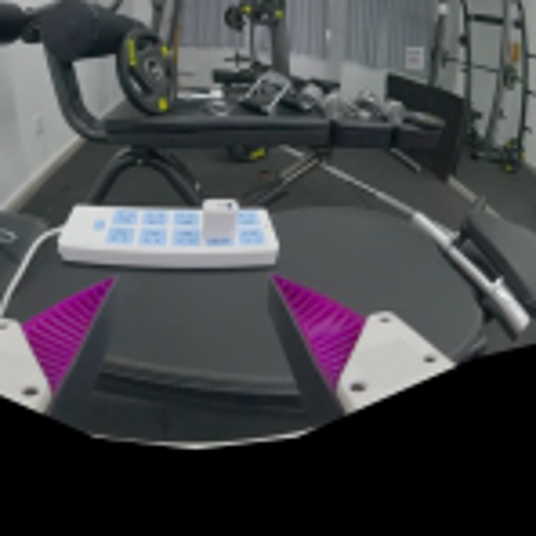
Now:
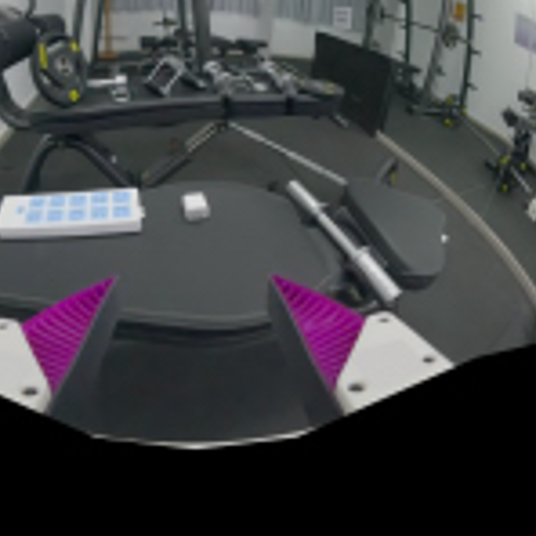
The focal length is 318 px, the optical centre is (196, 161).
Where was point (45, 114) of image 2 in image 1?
[127, 121]
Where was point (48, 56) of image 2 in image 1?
[137, 55]
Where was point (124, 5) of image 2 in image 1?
[193, 40]
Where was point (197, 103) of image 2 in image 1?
[303, 125]
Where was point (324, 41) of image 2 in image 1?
[396, 83]
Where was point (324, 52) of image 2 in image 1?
[397, 94]
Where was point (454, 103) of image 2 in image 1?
[513, 147]
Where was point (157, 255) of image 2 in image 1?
hidden
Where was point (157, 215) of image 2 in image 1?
[290, 245]
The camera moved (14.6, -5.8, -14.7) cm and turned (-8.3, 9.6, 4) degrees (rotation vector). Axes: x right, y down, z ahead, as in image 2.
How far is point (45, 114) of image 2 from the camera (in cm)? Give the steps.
Same point in image 1: (127, 121)
Lens distortion: too large to triangulate
Depth ≈ 93.1 cm
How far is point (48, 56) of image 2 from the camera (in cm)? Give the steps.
Same point in image 1: (137, 55)
Lens distortion: too large to triangulate
Depth ≈ 88.1 cm
